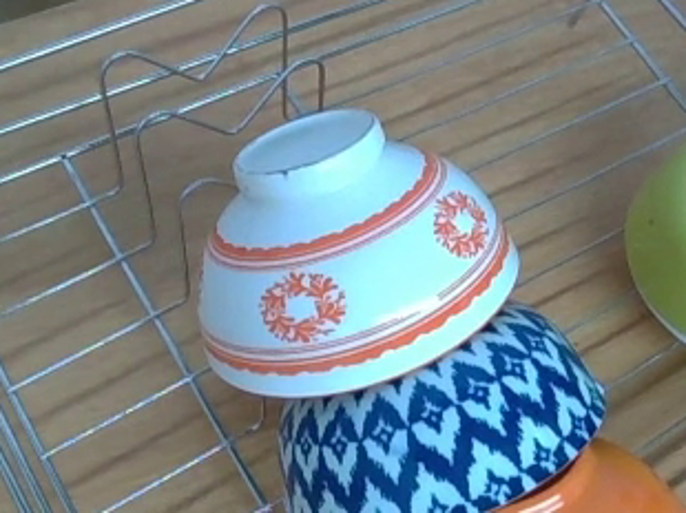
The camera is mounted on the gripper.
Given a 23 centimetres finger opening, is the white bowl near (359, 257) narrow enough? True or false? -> True.
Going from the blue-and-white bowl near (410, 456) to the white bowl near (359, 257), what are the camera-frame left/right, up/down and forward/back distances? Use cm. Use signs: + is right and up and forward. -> -1.5, +5.7, +0.3
